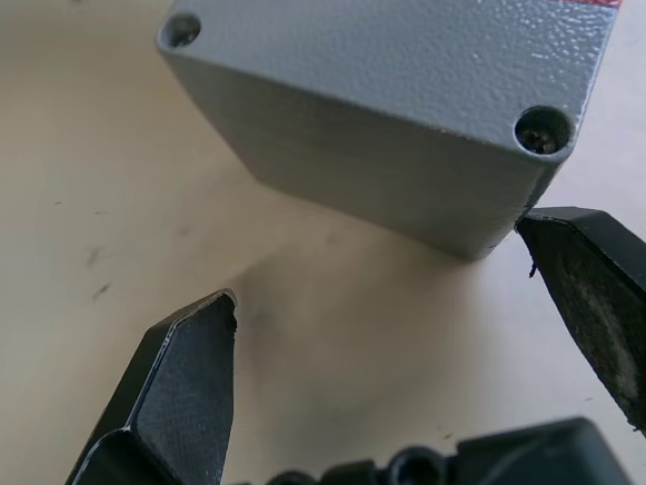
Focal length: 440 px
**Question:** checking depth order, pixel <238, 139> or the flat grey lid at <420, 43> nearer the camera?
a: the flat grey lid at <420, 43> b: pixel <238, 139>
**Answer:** a

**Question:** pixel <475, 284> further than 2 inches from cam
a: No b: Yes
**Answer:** b

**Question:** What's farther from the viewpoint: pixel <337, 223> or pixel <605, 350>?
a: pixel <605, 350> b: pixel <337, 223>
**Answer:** b

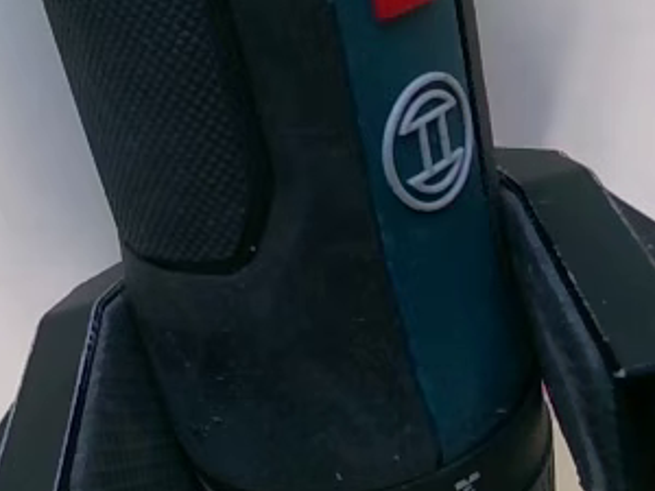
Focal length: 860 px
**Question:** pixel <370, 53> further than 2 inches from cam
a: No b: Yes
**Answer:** b

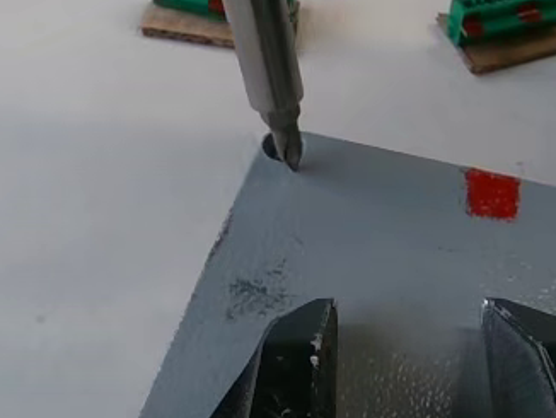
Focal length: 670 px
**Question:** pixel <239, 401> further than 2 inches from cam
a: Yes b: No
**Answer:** a

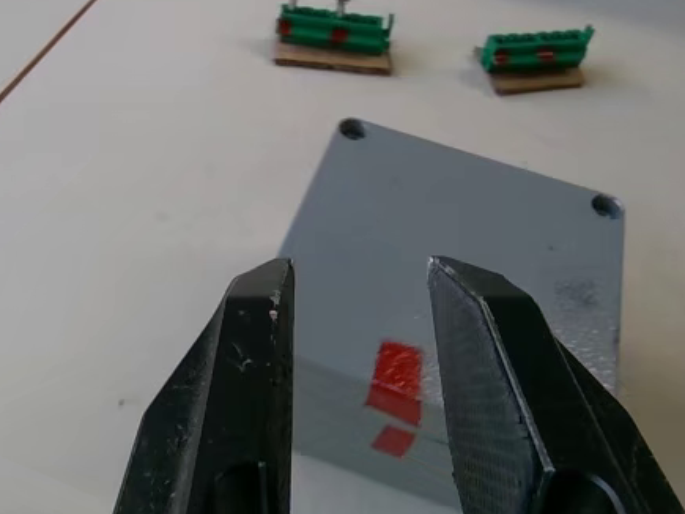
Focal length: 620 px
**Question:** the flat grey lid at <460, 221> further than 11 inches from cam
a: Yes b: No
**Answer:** b

